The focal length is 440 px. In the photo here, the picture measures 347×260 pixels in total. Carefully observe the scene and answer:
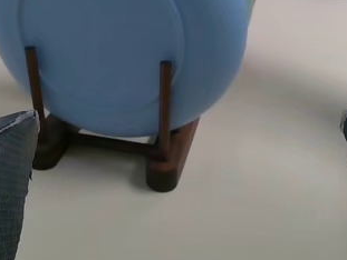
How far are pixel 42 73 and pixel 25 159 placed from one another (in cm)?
21.5

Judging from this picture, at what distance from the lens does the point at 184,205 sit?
0.992 ft

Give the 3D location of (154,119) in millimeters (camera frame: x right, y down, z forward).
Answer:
(-13, -8, 299)

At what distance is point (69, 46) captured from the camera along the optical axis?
0.276m

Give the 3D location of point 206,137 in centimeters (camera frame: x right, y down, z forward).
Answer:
(2.7, 0.5, 36.8)

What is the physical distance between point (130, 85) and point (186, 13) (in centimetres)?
6.2

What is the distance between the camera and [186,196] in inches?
12.19

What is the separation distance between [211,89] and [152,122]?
0.050 m

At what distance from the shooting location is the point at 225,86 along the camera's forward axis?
11.11 inches

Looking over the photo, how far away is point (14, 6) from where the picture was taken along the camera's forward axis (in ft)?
0.876

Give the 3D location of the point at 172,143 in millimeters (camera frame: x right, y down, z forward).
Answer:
(-1, 10, 322)

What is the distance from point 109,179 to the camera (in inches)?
12.57

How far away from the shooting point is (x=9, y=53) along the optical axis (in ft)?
0.970

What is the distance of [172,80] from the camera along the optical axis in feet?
0.885

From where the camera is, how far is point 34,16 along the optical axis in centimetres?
26.9

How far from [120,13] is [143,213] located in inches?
5.10

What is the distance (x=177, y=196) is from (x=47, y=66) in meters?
0.125

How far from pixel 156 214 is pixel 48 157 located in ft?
0.301
